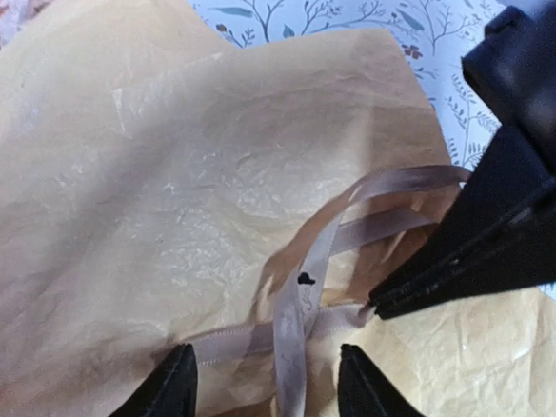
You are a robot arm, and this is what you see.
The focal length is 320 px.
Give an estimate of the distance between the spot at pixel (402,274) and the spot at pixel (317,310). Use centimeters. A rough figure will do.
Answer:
About 3 cm, straight-line.
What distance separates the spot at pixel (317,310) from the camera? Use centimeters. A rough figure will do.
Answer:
Around 11 cm.
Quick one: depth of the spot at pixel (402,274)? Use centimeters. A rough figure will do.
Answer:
Looks like 11 cm.
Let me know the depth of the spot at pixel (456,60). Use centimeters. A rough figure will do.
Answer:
That's 22 cm.
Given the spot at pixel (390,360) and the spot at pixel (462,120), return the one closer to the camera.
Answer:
The spot at pixel (390,360) is nearer the lens.
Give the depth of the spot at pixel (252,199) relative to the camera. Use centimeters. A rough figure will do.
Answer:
The depth is 13 cm.
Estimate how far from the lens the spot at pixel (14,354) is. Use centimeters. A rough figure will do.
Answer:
That's 9 cm.
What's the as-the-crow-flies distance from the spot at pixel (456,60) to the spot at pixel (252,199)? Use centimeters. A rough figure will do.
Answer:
They're about 22 cm apart.
